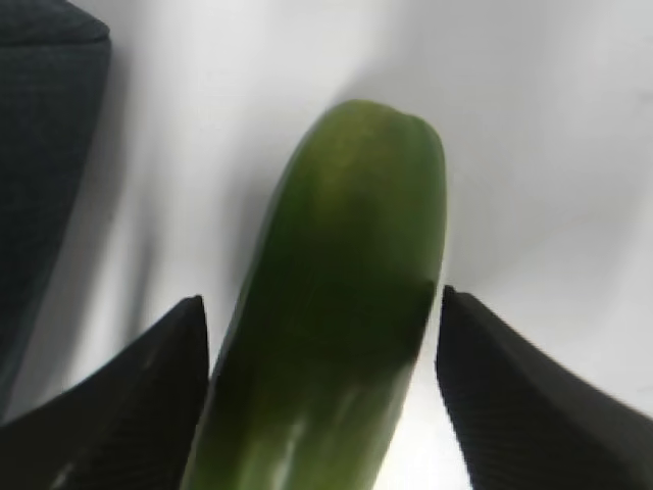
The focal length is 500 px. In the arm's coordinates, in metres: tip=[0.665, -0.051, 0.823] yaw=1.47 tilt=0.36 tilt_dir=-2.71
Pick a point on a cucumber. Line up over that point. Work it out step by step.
Cucumber: at (316, 361)
Spot straight below the gripper: (323, 331)
Offset right in the picture ≈ 0.002 m
Offset up in the picture ≈ 0.000 m
Picture right, in the arm's axes = (cos(yaw), sin(yaw)) = (cos(1.47), sin(1.47)) = (0.101, 0.995)
Picture up, in the arm's axes = (-sin(yaw), cos(yaw)) = (-0.995, 0.101)
Move = offset right × picture right + offset up × picture up = 0.002 × (0.101, 0.995) + 0.000 × (-0.995, 0.101) = (0.000, 0.002) m
Goal = tip + move = (0.665, -0.051) + (0.000, 0.002) = (0.665, -0.049) m
Distance to move = √(0.000² + 0.002²) = 0.002 m
Lined up before the move (within 0.02 m)? 0.002 < 0.02, so yes
